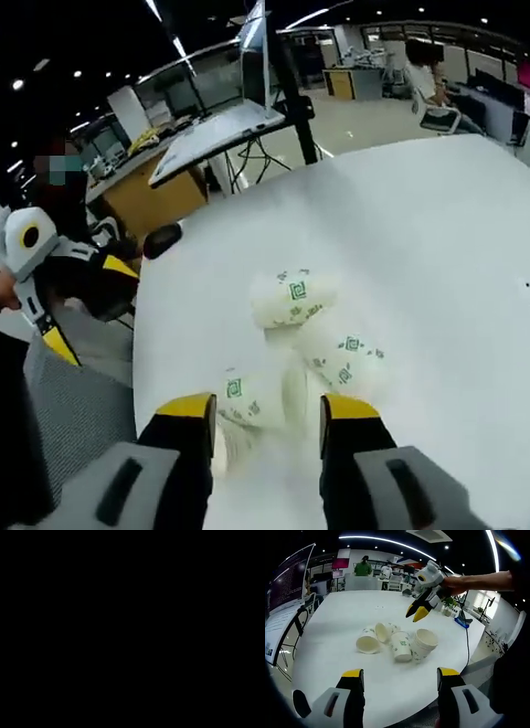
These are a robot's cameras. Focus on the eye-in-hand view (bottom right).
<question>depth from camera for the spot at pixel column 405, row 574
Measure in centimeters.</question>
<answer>451.4 centimeters</answer>
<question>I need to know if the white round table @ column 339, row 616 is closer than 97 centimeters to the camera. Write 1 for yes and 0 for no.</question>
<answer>1</answer>
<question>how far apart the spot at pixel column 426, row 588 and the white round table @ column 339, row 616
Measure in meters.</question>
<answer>0.457 meters</answer>
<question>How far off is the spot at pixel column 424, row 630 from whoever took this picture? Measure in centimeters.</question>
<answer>26.9 centimeters</answer>
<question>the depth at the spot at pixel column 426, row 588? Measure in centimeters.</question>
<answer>26.8 centimeters</answer>
